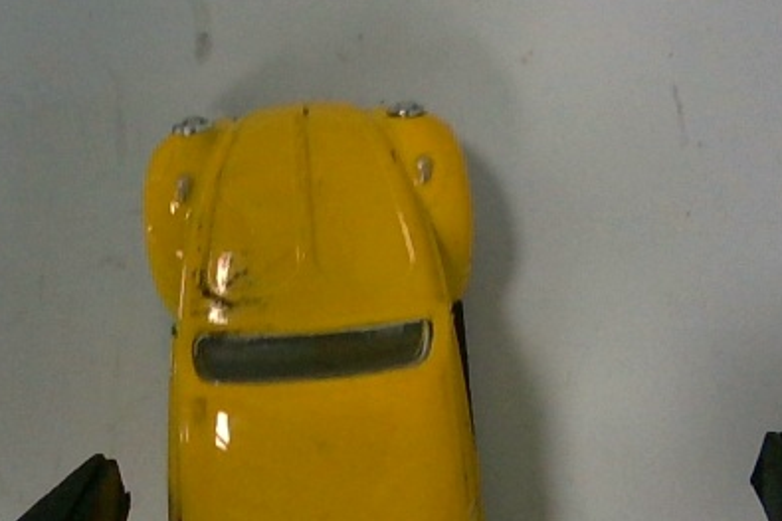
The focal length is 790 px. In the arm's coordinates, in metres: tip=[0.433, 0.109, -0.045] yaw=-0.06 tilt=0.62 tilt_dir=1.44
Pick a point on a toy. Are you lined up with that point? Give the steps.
Toy: pixel (309, 224)
Spot straight below the gripper: (405, 461)
Offset right in the image ~ -0.013 m
Offset up in the image ~ 0.029 m
Image right, in the arm's axes = (cos(yaw), sin(yaw)) = (cos(-0.06), sin(-0.06)) = (0.998, -0.060)
Image up, in the arm's axes = (-sin(yaw), cos(yaw)) = (0.060, 0.998)
Move = offset right * image right + offset up * image up = -0.013 * (0.998, -0.060) + 0.029 * (0.060, 0.998) = (-0.011, 0.030) m
Goal = tip + move = (0.433, 0.109) + (-0.011, 0.030) = (0.422, 0.139) m
Distance to move = sqrt((-0.011)**2 + 0.030**2) = 0.032 m
Lined up (within 0.02 m)? 0.032 >= 0.02, so no
